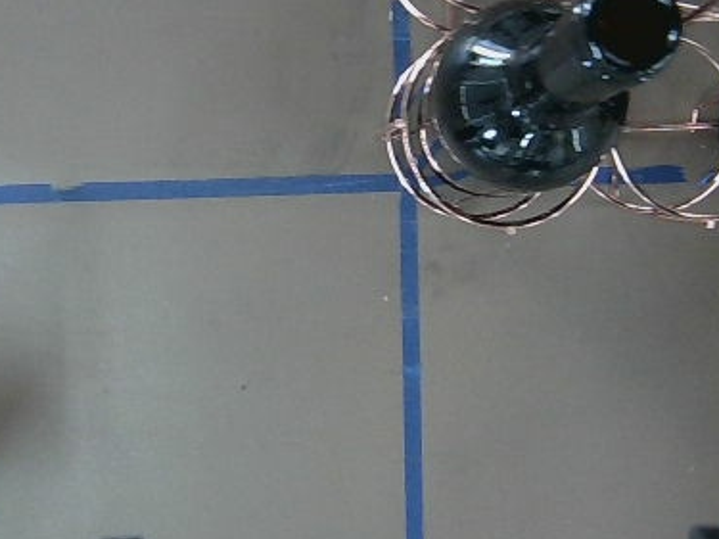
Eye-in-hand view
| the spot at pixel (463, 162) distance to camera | 327 millimetres |
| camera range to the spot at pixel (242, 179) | 471 millimetres |
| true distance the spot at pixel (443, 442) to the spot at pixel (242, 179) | 182 millimetres |
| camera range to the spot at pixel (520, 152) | 308 millimetres |
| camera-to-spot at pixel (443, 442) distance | 496 millimetres |
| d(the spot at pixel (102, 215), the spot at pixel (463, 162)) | 225 millimetres |
